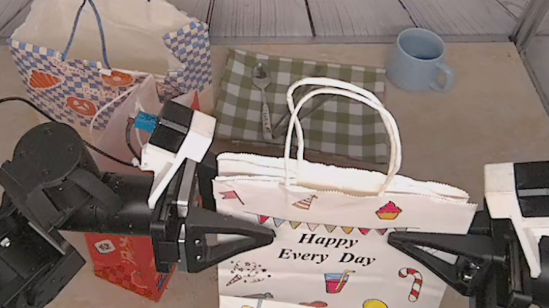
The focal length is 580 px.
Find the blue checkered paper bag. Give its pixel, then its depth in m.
(76, 42), 0.851 m
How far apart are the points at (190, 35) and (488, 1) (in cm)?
68.4
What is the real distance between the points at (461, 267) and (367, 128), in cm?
61.3
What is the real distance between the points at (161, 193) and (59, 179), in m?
0.087
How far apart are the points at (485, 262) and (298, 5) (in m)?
0.816
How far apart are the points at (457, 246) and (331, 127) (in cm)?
63.3
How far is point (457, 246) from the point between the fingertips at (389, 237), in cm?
5.7
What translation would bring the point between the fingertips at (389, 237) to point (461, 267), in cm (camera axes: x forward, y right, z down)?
-2.0, 5.4, 2.0
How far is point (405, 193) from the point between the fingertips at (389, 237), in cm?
6.4
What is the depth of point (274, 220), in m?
0.512
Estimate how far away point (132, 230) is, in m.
0.515
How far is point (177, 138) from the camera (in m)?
0.462
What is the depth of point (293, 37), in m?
1.268
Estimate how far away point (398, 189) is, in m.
0.457
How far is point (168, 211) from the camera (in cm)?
49.5
